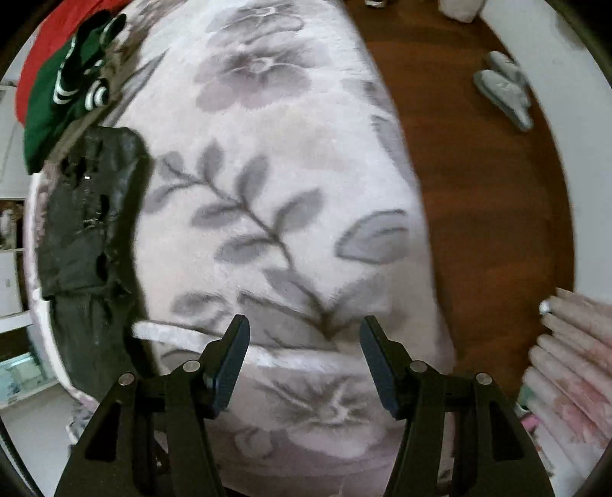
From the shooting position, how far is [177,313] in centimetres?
22.3

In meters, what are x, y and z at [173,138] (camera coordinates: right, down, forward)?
(-0.158, -0.144, 0.224)

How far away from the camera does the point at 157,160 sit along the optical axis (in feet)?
0.750

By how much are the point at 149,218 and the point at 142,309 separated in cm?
11.3

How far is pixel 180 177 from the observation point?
221mm

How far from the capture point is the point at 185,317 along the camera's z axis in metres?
0.220

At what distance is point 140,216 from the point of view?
9.27 inches

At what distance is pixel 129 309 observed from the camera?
22.6cm

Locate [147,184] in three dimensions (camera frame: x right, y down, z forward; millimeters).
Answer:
(-196, -92, 232)

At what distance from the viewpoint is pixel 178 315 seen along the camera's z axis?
0.729 ft

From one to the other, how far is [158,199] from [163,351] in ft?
0.585

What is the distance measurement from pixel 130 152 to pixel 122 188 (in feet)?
0.177

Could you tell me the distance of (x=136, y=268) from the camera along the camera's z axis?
237 mm

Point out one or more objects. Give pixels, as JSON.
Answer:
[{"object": "bare blanket", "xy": [275, 191]}, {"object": "jacket", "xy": [84, 237]}, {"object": "green striped garment", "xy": [65, 96]}]

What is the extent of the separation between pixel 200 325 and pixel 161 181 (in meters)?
0.171
